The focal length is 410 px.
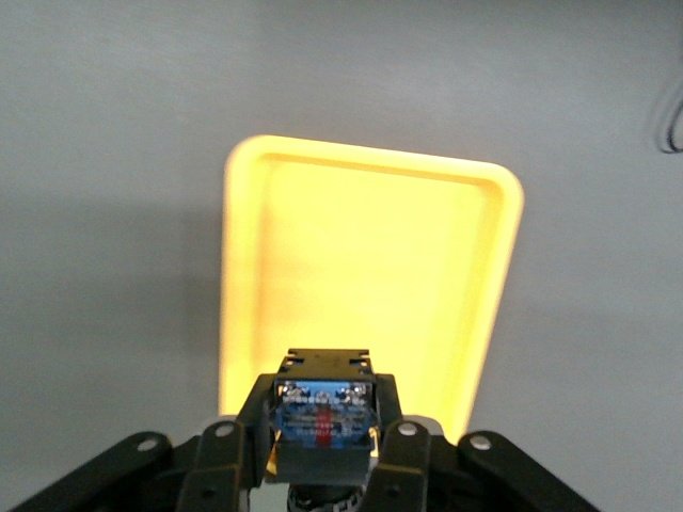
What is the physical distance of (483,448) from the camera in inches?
4.14

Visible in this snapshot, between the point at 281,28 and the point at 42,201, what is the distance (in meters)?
0.282

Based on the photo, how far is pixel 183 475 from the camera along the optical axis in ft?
0.347

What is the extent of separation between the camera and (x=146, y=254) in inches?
16.35

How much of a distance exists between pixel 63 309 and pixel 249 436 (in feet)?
1.346

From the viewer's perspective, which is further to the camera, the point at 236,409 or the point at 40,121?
the point at 236,409

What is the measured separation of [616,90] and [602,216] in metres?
0.118

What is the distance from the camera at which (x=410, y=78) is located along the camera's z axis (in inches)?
14.49

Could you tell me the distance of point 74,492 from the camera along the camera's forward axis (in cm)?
9.2

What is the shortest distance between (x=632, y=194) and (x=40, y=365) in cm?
64.8

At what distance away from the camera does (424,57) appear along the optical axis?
0.363 m

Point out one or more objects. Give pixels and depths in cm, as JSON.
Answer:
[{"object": "yellow tray", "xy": [363, 267], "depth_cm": 42.1}]

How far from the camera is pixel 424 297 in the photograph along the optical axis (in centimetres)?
43.2

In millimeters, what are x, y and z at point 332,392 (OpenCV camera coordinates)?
(-4, 44, 136)

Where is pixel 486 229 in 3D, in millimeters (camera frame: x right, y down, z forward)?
(138, -27, 404)

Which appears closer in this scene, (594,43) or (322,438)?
(322,438)

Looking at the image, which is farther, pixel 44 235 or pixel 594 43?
pixel 44 235

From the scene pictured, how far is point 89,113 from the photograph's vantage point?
373mm
